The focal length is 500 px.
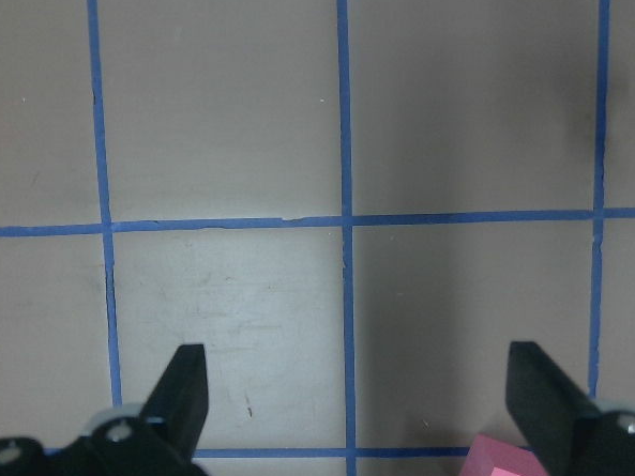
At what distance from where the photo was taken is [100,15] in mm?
477

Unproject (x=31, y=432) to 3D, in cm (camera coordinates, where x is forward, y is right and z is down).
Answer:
(50.9, -29.4, 20.1)

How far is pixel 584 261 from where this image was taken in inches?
18.70

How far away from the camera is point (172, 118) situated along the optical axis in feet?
1.582

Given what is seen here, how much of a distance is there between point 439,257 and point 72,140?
377mm

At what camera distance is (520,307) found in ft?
1.578

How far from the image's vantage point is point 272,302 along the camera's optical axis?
49.1cm

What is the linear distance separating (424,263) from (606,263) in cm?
17.2

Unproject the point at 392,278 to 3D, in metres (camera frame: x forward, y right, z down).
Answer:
(0.485, 0.073, 0.040)

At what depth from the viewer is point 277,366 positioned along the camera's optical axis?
496mm

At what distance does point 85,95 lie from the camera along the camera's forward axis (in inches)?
19.02

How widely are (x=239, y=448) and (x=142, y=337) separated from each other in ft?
0.489

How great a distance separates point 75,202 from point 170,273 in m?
0.118

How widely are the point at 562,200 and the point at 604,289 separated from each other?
0.094m

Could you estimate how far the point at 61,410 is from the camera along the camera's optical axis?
506 millimetres

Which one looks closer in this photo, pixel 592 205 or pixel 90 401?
pixel 592 205

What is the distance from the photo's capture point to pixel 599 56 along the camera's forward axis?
464 millimetres

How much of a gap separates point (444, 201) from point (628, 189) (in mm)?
171

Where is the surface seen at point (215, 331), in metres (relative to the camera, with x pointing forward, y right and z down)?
(0.495, -0.101, 0.093)
